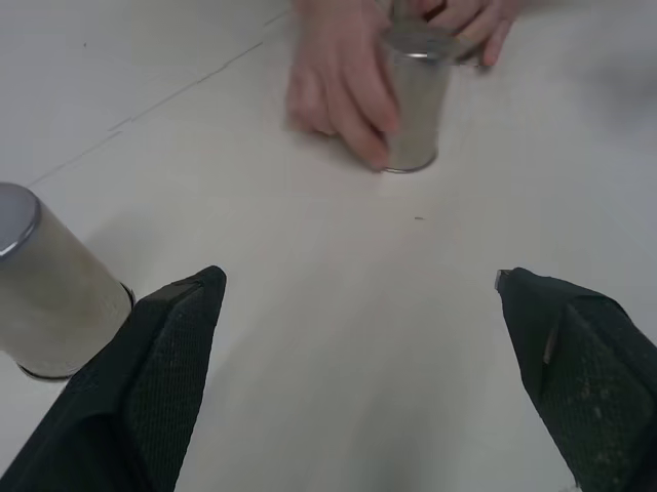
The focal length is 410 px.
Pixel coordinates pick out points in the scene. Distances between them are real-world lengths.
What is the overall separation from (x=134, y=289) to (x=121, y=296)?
19 millimetres

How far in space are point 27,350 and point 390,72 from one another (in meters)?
0.234

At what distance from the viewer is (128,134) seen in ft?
1.000

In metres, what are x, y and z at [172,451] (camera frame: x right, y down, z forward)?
(-0.027, 0.036, 0.070)

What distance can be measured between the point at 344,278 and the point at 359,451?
0.297ft

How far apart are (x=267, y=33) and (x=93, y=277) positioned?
322mm

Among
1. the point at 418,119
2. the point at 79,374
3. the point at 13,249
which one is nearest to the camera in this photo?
the point at 79,374

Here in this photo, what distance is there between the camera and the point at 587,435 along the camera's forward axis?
2.64 inches

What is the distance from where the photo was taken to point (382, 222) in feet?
0.830

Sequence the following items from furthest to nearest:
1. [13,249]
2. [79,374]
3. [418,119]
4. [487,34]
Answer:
[487,34], [418,119], [13,249], [79,374]

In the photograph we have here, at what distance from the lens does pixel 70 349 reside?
180mm

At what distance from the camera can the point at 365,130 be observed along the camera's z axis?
0.266 meters

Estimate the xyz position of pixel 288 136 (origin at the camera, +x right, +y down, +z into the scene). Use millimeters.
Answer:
(-30, -84, 305)

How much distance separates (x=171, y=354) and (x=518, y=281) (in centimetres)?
7.4

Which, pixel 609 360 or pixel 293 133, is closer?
pixel 609 360

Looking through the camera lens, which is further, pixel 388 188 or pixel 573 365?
pixel 388 188

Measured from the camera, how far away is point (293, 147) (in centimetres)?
29.7

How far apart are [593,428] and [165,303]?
0.077 meters

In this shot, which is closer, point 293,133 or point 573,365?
point 573,365

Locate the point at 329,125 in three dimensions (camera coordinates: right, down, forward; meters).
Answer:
(0.000, -0.086, 0.284)

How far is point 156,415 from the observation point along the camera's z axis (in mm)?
64

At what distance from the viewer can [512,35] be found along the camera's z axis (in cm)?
40.5

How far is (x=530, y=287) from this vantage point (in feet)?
0.280
